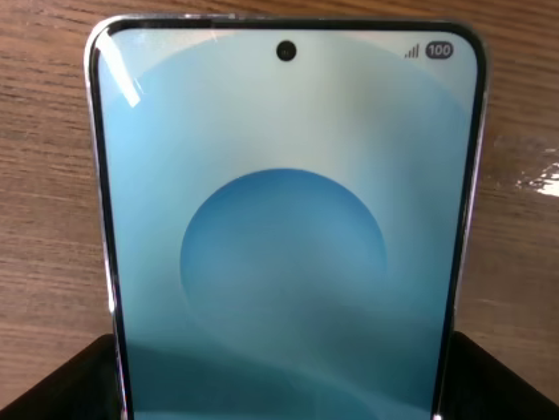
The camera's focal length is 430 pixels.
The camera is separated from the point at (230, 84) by 7.4 cm.
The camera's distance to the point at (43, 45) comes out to 12.2 cm.
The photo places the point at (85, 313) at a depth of 15.1 cm.
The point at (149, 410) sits 9.3 cm from the camera.
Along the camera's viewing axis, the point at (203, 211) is 8.1 cm out.
